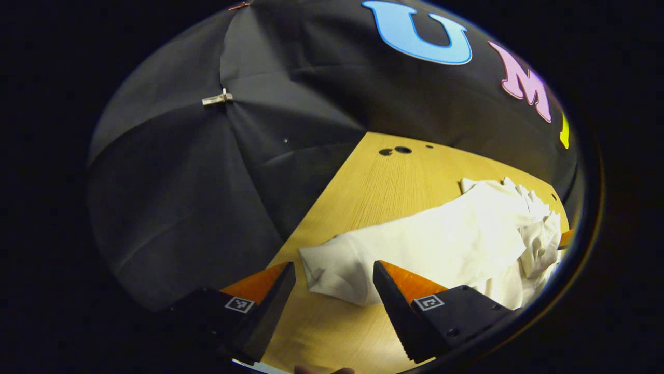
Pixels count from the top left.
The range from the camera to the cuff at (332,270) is 0.16 m.
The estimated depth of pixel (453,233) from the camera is 0.19 m.
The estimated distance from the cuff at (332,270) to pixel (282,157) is 0.45 m.
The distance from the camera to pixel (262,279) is 0.10 m.
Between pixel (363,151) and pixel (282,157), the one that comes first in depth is pixel (363,151).
